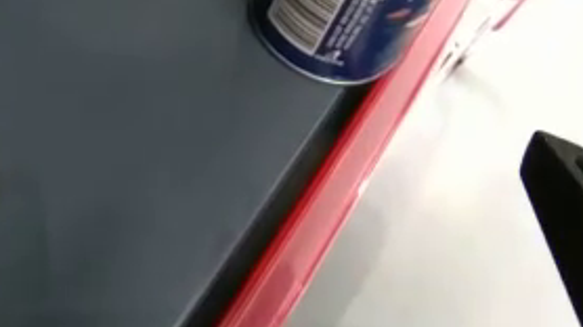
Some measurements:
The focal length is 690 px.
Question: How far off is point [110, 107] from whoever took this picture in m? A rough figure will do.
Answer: 0.24 m

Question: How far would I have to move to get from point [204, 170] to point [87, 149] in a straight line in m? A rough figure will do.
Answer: 0.04 m

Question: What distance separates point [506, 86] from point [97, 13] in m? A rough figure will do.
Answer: 1.59 m

